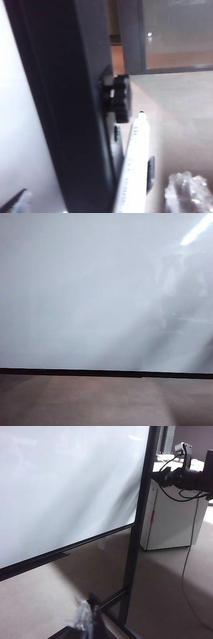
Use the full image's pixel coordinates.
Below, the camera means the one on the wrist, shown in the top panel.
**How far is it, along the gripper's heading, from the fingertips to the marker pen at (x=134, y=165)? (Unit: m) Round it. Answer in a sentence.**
Projected onto the approach axis, the distance from the fingertips to the marker pen at (x=134, y=165) comes to 0.02 m.

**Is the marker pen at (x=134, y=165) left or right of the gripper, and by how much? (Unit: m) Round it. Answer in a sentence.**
To be in line with the marker pen at (x=134, y=165), the fingertips should slide 0.02 m right.

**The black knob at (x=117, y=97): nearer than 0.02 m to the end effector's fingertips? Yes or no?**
no

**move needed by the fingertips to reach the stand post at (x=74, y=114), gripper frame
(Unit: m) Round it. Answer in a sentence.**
The gripper-frame move from the fingertips to the stand post at (x=74, y=114) is 0.01 m left, 0.03 m up and 0.01 m forward.

